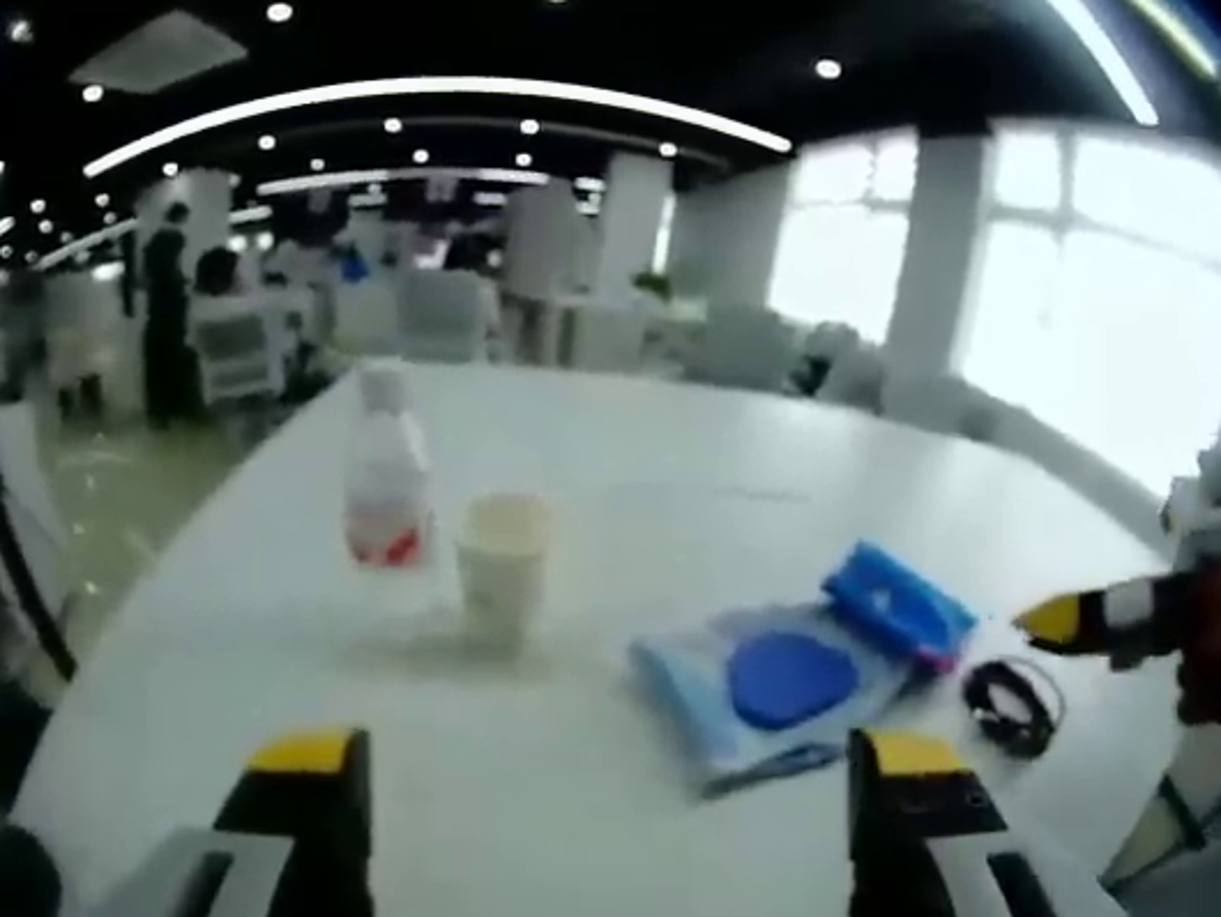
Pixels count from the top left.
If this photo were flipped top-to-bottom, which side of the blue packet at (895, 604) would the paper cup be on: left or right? left
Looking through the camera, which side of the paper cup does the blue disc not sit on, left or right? left
